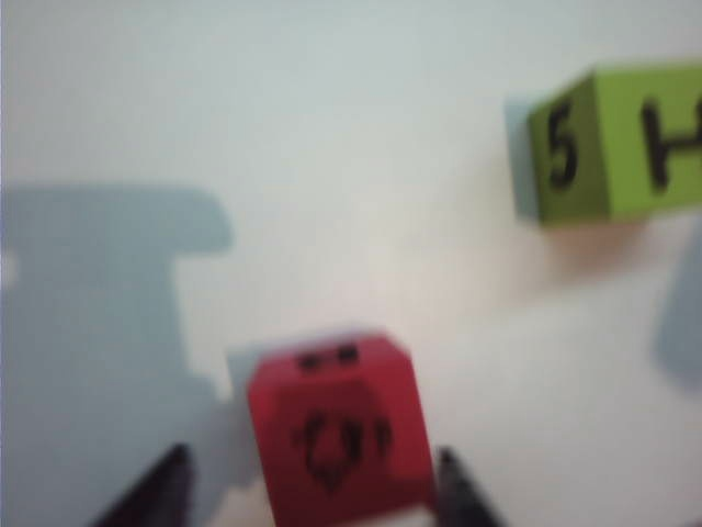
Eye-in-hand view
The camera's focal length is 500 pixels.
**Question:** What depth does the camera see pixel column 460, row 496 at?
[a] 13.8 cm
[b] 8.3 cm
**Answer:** b

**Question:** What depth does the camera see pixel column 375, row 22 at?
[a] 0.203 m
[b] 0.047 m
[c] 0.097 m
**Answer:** a

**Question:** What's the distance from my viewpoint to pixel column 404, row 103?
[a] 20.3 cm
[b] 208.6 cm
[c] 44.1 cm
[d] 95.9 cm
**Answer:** a

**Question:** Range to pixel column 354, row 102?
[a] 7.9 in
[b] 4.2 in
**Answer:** a

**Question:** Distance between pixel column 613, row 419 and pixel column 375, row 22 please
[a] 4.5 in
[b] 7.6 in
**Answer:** b

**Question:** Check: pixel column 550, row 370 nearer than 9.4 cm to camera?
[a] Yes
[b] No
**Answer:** b

